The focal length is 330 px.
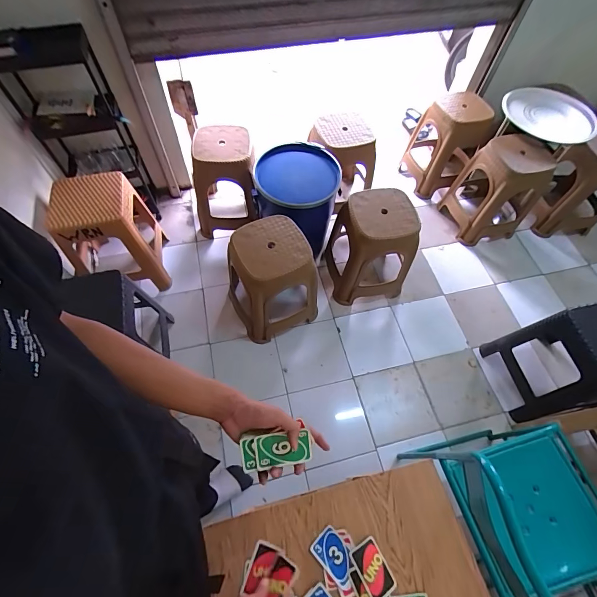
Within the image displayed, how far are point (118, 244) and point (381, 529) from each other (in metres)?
1.721

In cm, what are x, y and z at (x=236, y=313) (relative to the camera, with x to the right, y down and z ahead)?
(-28.7, 6.7, 152.5)

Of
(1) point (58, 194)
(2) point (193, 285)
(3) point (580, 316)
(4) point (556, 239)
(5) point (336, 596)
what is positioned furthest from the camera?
(4) point (556, 239)

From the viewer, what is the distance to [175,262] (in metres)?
1.746

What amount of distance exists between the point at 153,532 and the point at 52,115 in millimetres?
1595

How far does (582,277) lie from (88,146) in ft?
8.697

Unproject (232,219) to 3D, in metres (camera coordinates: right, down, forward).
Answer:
(-0.332, -0.396, 1.662)

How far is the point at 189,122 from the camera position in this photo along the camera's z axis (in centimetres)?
178.3

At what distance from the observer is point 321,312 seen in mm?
1631

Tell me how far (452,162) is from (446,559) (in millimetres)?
2230

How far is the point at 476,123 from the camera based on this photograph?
1.720 metres

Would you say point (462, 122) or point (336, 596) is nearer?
point (336, 596)

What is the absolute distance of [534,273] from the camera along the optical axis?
185.9 centimetres

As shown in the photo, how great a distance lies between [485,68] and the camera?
5.989 feet

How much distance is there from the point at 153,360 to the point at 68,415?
185 millimetres

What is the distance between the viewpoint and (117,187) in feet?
4.301

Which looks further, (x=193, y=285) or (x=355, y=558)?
(x=193, y=285)

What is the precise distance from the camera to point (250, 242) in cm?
123.3

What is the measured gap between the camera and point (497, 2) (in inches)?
60.73

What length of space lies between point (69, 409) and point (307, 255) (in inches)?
39.87

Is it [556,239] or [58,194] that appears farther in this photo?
[556,239]

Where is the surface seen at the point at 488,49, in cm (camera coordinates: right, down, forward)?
(100.2, -131.8, 174.1)

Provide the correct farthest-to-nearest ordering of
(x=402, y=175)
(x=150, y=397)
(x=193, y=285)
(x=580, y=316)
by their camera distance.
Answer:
(x=402, y=175) > (x=193, y=285) > (x=580, y=316) > (x=150, y=397)
